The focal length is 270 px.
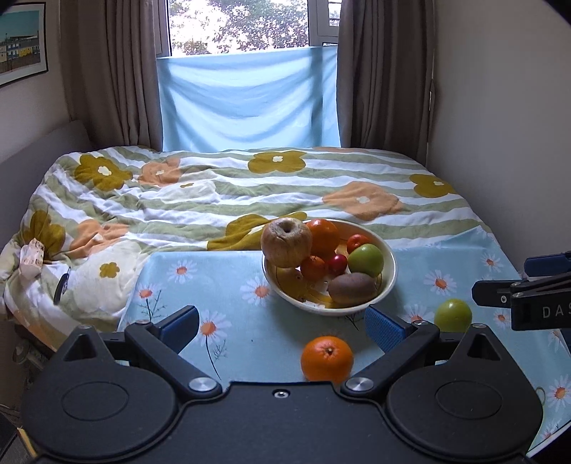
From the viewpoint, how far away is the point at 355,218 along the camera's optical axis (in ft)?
2.70

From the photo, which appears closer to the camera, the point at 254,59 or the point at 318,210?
the point at 318,210

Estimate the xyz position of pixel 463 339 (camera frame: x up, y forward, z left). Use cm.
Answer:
(-3.3, 7.6, -6.6)

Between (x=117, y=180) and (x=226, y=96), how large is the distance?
815mm

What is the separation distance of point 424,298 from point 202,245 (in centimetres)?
61.7

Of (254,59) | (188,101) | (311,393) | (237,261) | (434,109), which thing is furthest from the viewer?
(188,101)

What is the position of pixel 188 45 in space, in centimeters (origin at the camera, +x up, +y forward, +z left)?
(123.1, 120.2, 56.6)

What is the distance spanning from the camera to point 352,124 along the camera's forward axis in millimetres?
1406

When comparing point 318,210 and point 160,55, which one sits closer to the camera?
point 318,210

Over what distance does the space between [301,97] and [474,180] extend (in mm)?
1080

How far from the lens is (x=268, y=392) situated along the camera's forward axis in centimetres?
6.1

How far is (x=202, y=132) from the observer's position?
1529mm

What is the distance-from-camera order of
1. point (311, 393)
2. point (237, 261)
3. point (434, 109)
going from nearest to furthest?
point (311, 393) → point (237, 261) → point (434, 109)

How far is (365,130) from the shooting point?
1418 mm

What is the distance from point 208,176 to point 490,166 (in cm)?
123.6

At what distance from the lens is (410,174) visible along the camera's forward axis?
1107 mm

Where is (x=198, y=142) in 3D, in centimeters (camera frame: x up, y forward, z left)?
(67.9, 156.6, 53.4)

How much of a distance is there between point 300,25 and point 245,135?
2.620 ft

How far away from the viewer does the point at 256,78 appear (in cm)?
134.3

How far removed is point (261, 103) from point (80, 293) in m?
1.38

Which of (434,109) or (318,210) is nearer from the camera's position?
(318,210)

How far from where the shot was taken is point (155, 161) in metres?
1.28

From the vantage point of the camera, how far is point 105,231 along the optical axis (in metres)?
0.85
